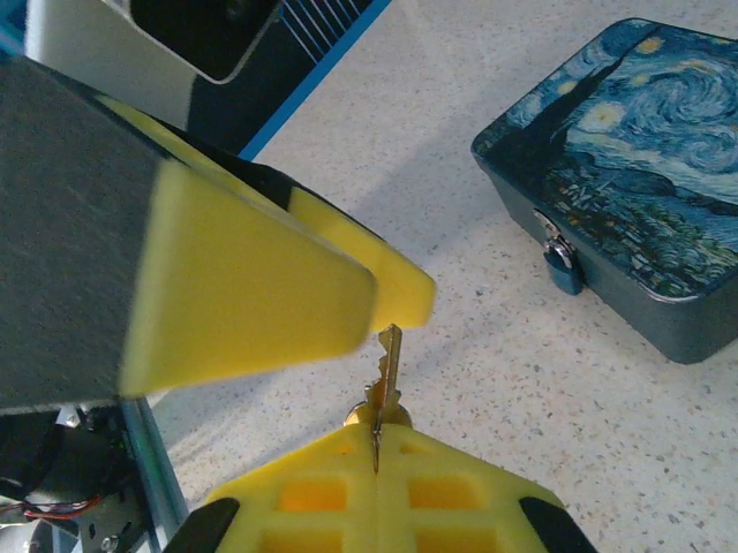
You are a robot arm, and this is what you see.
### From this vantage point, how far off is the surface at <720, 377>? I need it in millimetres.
The surface at <720, 377> sits about 223 mm away.

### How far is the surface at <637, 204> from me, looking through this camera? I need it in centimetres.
21.4 cm.

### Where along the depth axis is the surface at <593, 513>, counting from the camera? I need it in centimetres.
Approximately 22.3 cm.

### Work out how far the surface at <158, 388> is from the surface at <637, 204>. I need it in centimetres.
Looks like 22.4 cm.

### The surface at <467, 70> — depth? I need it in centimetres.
48.2 cm or so.

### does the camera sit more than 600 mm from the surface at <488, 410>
nope

